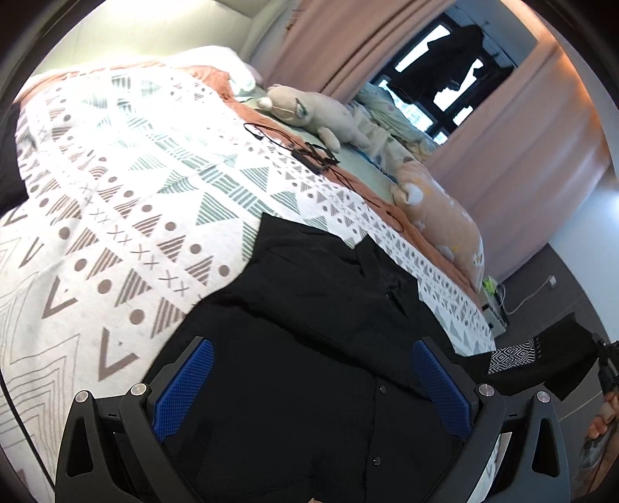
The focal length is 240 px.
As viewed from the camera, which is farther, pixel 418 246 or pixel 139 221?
pixel 418 246

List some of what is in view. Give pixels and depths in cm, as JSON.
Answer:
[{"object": "patterned bedspread", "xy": [116, 174], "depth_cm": 23.7}, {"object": "black buttoned shirt", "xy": [310, 333], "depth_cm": 25.5}, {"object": "peach pillow", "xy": [441, 217], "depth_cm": 87.4}, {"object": "plush toy", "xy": [313, 112], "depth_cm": 84.4}]

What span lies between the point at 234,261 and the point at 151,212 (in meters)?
0.13

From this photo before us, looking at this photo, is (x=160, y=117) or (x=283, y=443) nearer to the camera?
(x=283, y=443)

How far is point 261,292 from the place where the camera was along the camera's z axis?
0.829 ft

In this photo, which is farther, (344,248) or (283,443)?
(344,248)

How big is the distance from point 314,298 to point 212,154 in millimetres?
344

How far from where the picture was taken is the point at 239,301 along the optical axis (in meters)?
0.24

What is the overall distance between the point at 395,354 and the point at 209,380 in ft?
0.88

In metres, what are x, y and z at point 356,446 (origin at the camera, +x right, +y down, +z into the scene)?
(0.051, 0.194, 0.201)

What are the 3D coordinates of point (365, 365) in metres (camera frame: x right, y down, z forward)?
(0.073, 0.126, 0.283)

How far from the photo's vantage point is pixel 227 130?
1.603ft

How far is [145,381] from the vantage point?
0.447ft

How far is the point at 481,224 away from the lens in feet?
4.36

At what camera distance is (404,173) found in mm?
1005

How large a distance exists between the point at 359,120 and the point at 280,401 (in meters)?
1.50

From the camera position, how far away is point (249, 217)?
1.177 feet

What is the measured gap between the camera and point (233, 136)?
1.583ft
